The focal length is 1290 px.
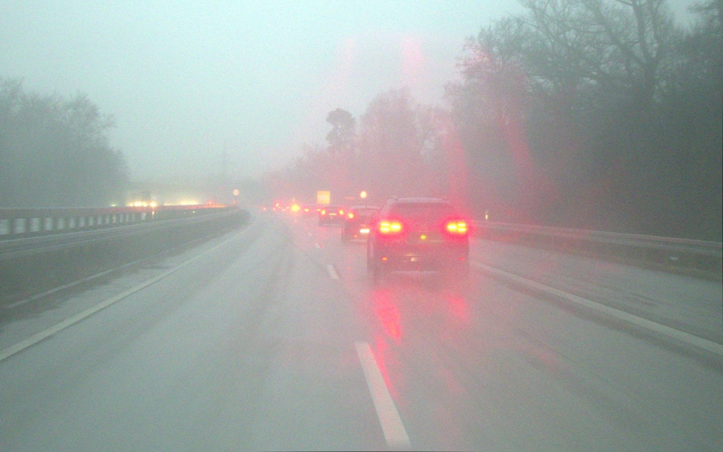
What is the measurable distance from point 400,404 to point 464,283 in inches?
544

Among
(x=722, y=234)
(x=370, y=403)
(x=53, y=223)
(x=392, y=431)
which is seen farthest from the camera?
(x=722, y=234)

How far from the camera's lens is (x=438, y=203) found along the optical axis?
2356 cm

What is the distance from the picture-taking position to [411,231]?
925 inches

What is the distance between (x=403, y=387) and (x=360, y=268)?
1294 centimetres

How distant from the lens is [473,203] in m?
23.5

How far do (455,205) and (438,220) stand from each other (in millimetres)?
438

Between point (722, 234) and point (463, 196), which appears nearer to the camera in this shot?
point (463, 196)

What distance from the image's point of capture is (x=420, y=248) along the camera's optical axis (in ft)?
76.9

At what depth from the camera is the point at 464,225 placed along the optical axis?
23.4 m

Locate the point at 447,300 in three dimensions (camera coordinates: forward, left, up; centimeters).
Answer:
(2340, -160, -142)

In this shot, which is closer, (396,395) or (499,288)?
(396,395)

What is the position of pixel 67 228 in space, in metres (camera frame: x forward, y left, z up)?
(26.82, 6.07, -0.15)

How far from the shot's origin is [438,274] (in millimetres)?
23361

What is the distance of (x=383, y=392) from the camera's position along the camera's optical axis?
10.4 m

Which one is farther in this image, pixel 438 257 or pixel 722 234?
pixel 722 234

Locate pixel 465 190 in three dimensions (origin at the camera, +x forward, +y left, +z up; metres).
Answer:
(23.43, -1.93, 0.56)

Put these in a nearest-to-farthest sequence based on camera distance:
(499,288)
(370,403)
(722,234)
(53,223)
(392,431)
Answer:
(392,431) → (370,403) → (499,288) → (53,223) → (722,234)

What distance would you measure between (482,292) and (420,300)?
3.67ft

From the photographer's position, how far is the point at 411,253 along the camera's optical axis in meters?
23.4

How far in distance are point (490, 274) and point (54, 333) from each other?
10862 millimetres

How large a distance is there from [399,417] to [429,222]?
14377 mm

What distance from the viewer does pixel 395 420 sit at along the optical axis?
29.3ft
